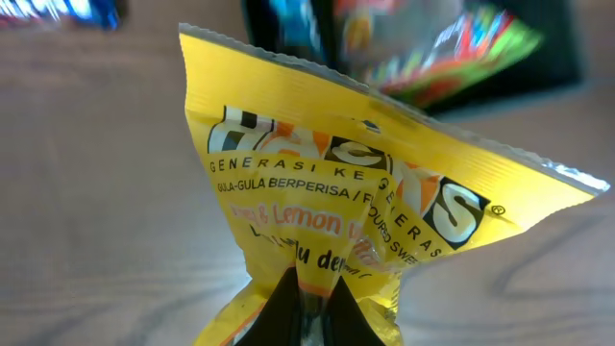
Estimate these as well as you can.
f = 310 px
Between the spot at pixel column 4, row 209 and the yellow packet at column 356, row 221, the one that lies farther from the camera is the spot at pixel column 4, row 209.
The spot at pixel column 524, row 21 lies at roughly 210 mm from the camera.
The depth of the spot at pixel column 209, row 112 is 106 mm.
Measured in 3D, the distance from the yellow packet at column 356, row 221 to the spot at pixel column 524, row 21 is 217 mm.
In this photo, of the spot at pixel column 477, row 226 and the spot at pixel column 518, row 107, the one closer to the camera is the spot at pixel column 477, row 226.
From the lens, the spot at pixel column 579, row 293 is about 271 mm away.
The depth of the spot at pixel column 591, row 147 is 269 mm.
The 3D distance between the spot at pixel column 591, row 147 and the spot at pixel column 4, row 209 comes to 488 mm.
